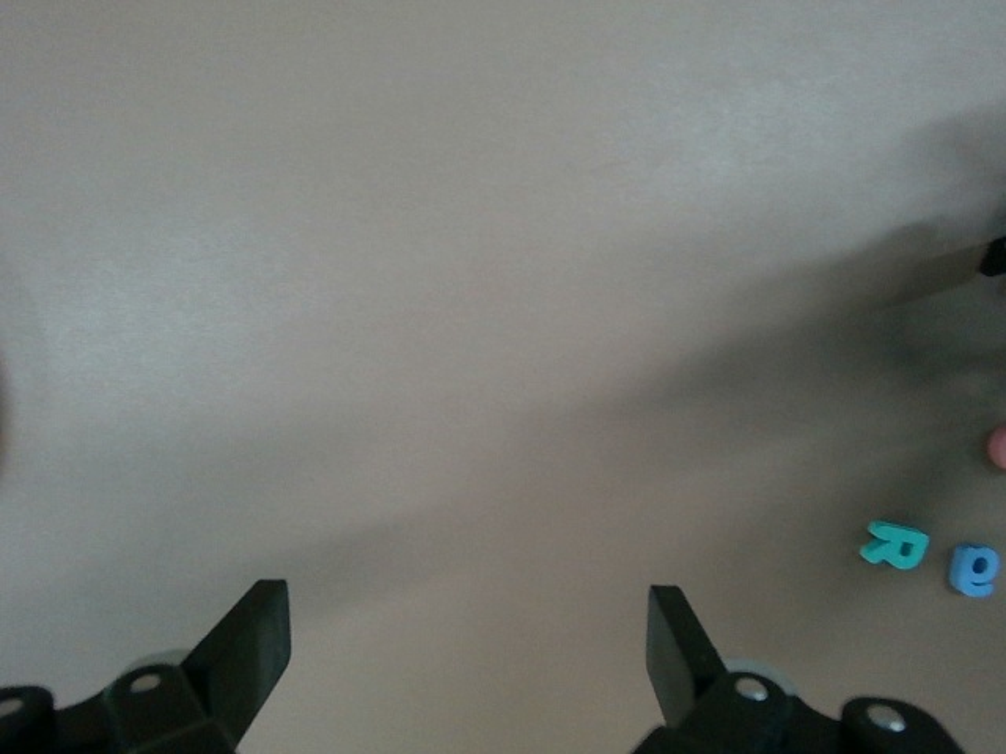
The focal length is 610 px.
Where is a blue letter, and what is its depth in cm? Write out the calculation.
Location: (976, 561)
Edges: (967, 594), (979, 545)
Size in pixels = sqrt((979 - 967)^2 + (594 - 545)^2) = 50 px
True size ≈ 3.2 cm
Distance from the camera = focal length * true size / size in pixels = 610 * 3.2 / 50 = 39.0 cm
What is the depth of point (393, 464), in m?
0.357
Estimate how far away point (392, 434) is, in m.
0.353
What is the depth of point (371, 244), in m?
0.335
